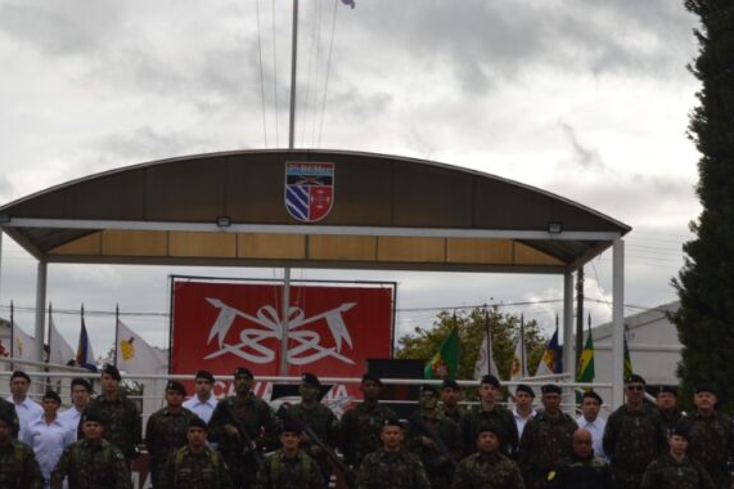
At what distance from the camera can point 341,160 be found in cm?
1938

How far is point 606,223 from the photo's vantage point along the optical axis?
19273 mm

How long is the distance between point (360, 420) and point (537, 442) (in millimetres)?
1778

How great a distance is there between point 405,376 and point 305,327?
13.8 ft

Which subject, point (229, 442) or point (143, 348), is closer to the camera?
point (229, 442)

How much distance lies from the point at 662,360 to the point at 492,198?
4587cm

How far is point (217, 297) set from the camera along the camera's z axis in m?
22.2

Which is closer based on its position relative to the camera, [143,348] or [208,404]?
[208,404]

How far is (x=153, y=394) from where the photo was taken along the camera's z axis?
1956cm

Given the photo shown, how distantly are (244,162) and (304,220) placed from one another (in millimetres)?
1040

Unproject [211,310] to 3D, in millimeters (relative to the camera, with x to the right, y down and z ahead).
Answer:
(-2261, 963, 22171)

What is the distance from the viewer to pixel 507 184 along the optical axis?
19307 mm

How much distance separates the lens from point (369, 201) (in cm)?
1941

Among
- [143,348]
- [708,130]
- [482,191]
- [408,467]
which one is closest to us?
[408,467]

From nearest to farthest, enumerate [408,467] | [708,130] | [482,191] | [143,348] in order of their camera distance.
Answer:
[408,467] → [482,191] → [143,348] → [708,130]

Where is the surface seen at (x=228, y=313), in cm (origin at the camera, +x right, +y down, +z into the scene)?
(-202, 100, 2216)

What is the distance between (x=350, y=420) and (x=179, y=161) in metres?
4.98

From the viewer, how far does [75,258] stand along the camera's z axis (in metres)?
22.0

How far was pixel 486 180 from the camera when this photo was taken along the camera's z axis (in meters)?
19.4

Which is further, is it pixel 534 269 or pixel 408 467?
pixel 534 269

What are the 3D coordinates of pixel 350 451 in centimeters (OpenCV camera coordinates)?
(-17, 209, 1550)

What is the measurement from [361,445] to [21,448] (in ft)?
11.2

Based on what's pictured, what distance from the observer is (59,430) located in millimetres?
15694
